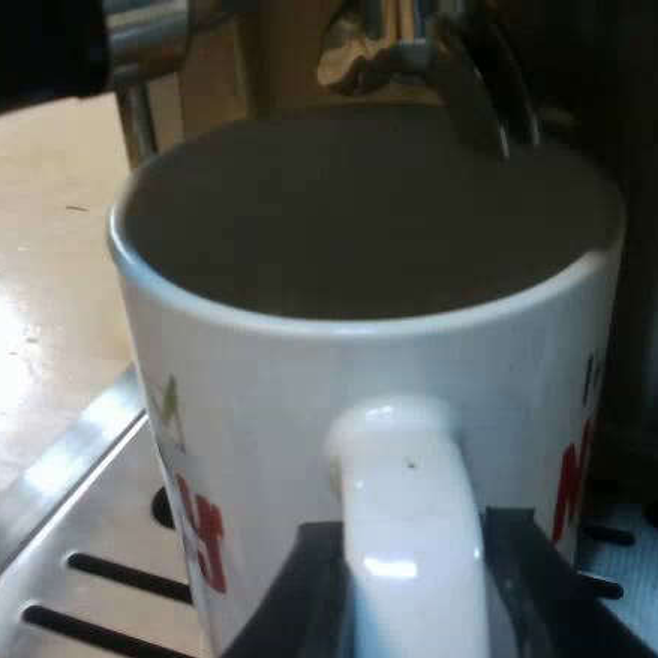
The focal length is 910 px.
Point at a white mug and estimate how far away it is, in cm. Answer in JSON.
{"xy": [373, 348], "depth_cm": 11.8}
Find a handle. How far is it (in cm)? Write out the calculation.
Pixel: (412, 532)
Endpoints: (350, 568), (481, 553)
Apparent span = √((481 - 350)² + (568 - 553)²) = 132 px
Real span ≈ 1.4 cm
Distance from the camera = focal length × real span / apparent span = 910 × 1.4 / 132 = 9.7 cm
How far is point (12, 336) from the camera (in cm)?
37.4
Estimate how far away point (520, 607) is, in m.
0.088
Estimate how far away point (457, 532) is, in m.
0.101
